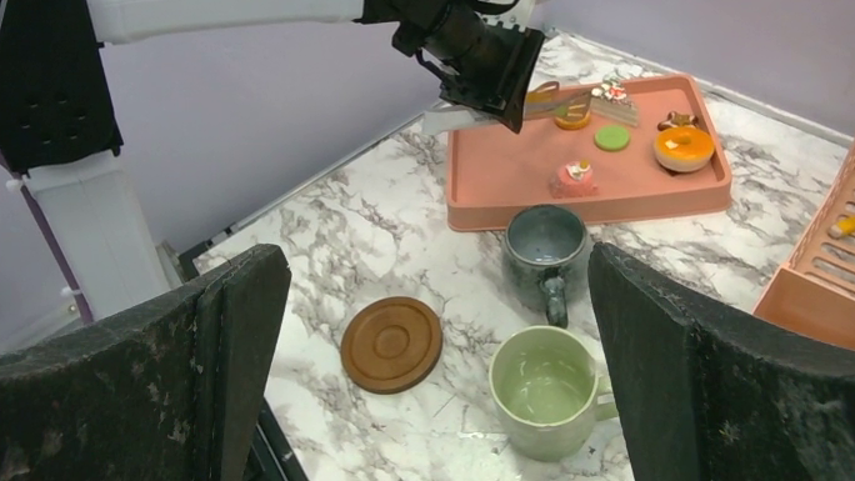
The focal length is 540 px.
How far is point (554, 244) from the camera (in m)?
0.546
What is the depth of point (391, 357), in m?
0.560
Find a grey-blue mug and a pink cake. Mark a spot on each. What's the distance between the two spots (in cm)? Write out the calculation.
Grey-blue mug: at (545, 239), depth ≈ 55.1 cm
Pink cake: at (574, 176), depth ≈ 63.8 cm
Difference in the image plane ≈ 8.1 cm
Depth difference = 63.8 - 55.1 = 8.7 cm
Total distance = √(difference in the image plane² + depth difference²) = √(8.1² + 8.7²) = 11.9 cm
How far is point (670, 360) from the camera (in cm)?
9.3
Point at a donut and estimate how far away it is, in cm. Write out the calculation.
Pixel: (684, 148)
Edges: (655, 149), (714, 149)
Size in pixels = 714 - 655 = 59 px
True size ≈ 6.6 cm
Distance from the camera = focal length · true size / size in pixels = 540 · 6.6 / 59 = 60.4 cm
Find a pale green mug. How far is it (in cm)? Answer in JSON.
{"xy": [549, 385], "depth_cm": 49.1}
